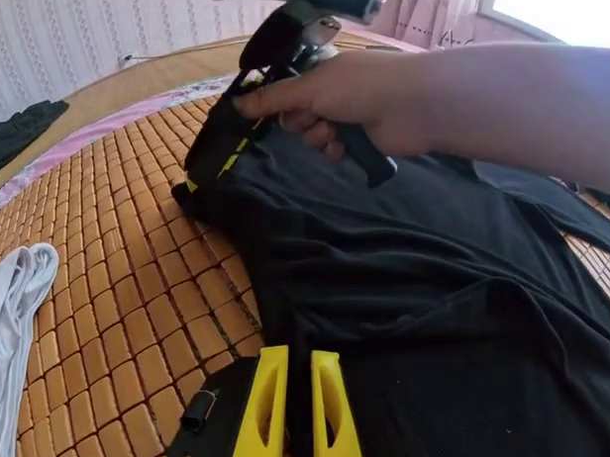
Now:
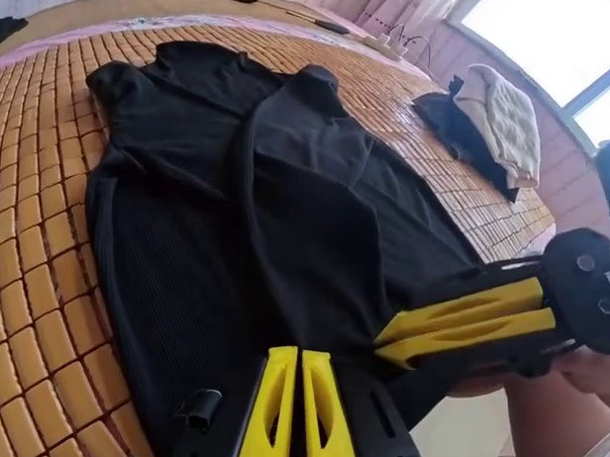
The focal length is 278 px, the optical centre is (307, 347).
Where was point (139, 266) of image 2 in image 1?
out of view
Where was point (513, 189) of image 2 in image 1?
out of view
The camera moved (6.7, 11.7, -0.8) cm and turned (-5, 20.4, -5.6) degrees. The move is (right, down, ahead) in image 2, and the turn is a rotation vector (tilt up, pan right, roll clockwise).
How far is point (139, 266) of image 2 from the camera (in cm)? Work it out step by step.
Same point in image 1: out of view, so can't triangulate
Depth by eye ≈ 14.7 cm
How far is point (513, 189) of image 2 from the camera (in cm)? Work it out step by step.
Same point in image 1: out of view, so can't triangulate
Depth by eye ≈ 49.8 cm
